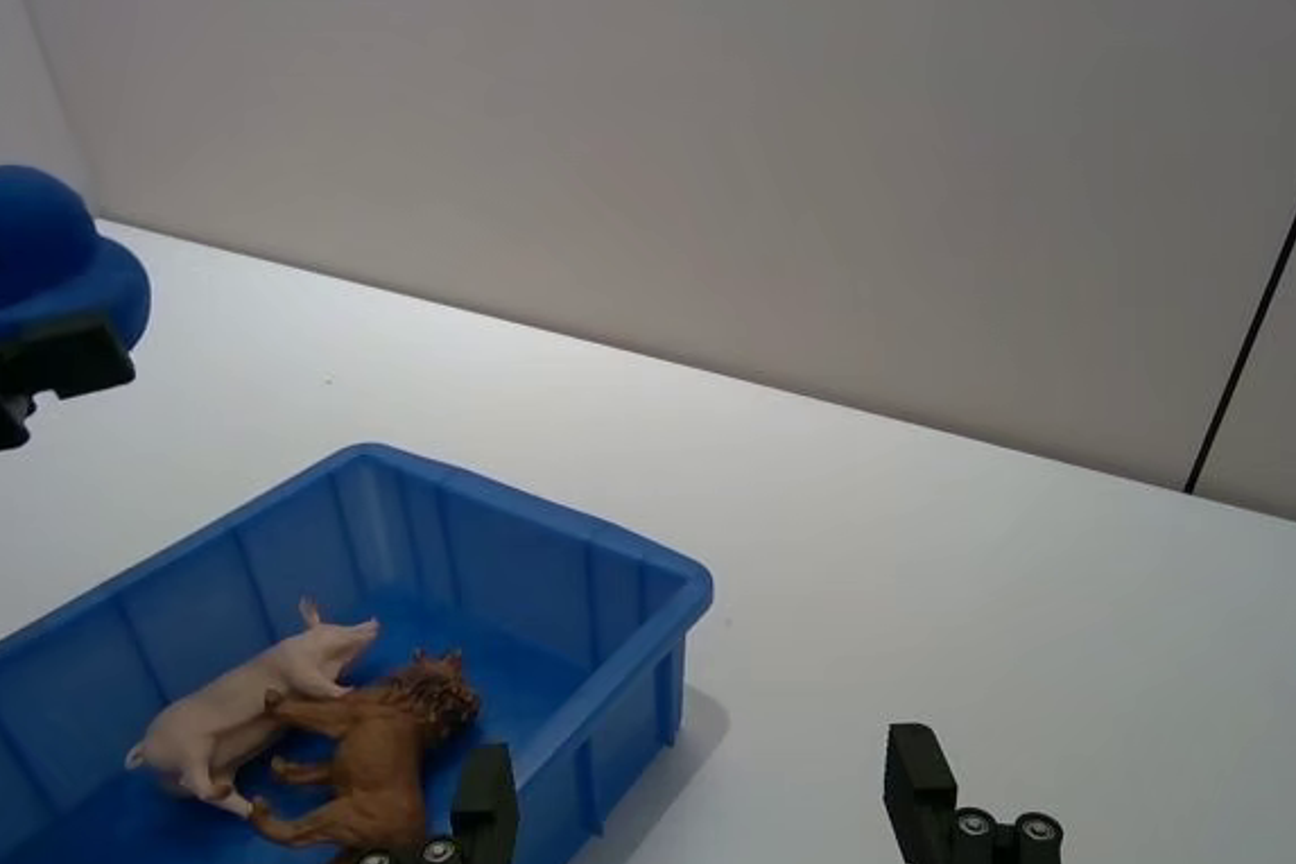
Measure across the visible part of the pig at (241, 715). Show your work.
Physical size ≈ 8.2 cm
Edges: (180, 792), (320, 617)
Size in the image = sqrt((320 - 180)^2 + (792 - 617)^2) = 224 px
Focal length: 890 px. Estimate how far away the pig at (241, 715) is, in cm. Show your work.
Depth = focal length * physical size / size in the image = 890 * 8.2 / 224 = 32.6 cm
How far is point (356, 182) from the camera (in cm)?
68.1
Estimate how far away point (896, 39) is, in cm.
45.2
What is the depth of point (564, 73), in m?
0.56
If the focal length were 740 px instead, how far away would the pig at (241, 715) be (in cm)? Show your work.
Depth = focal length * physical size / size in the image = 740 * 8.2 / 224 = 27.1 cm
